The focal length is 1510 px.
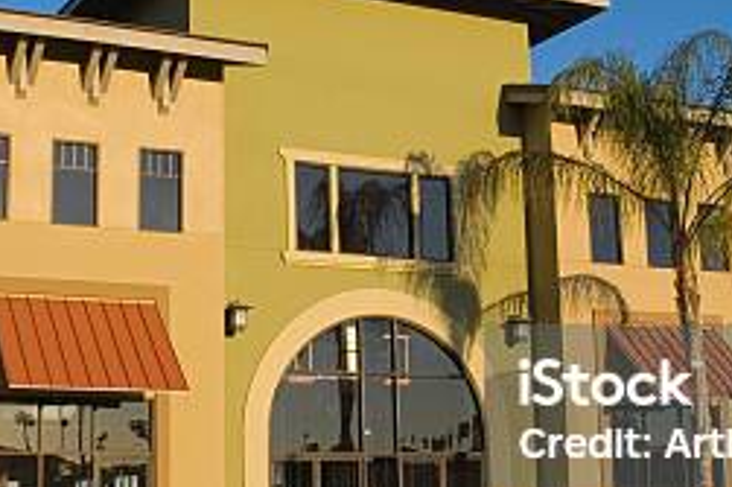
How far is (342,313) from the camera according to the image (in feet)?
98.0

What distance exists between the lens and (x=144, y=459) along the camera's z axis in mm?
27144

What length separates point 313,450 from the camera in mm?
29388

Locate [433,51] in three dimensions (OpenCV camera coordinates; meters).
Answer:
(1.42, -4.10, 32.13)

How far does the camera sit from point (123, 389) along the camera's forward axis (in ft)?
82.5

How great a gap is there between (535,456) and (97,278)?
33.5 ft

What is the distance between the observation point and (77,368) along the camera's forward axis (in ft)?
82.6

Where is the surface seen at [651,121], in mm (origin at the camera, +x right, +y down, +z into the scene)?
(5060, -2175, 26894)

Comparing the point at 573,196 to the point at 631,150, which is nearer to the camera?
the point at 631,150

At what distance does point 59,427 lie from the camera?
26419 millimetres

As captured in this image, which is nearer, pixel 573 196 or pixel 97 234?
pixel 97 234

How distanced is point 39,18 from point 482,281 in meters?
10.9

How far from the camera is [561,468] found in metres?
31.4

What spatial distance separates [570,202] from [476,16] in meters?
4.58

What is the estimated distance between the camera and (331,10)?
3107cm

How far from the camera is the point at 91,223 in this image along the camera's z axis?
27.4 metres

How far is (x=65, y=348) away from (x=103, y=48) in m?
5.71

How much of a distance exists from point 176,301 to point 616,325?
32.6ft

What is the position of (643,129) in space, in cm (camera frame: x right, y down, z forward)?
(492, -203, 2699)

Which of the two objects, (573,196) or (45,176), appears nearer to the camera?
(45,176)

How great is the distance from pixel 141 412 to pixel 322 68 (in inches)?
318
